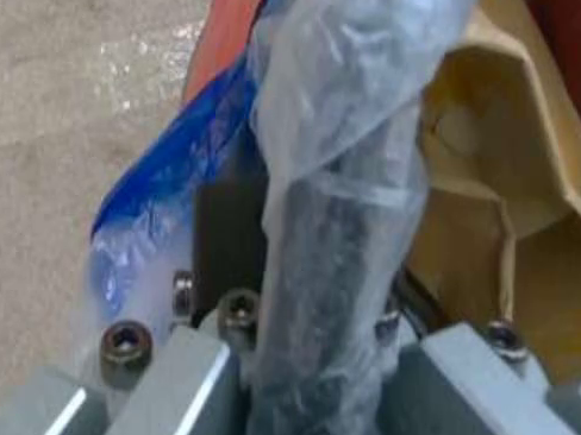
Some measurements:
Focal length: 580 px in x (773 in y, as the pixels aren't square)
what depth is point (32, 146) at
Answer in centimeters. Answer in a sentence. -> The depth of point (32, 146) is 39.5 cm.
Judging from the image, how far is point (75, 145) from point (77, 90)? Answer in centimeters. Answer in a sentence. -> Between point (75, 145) and point (77, 90), the distance is 3.1 cm.
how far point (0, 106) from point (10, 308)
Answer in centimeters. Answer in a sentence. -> The distance separating point (0, 106) and point (10, 308) is roughly 10.8 cm.
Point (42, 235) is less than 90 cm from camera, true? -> yes
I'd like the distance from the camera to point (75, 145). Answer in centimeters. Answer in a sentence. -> From the lens, point (75, 145) is about 40.6 cm away.
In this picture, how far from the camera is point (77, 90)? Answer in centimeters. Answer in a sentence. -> Seen from the camera, point (77, 90) lies at a depth of 40.7 cm.
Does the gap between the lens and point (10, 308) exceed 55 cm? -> no
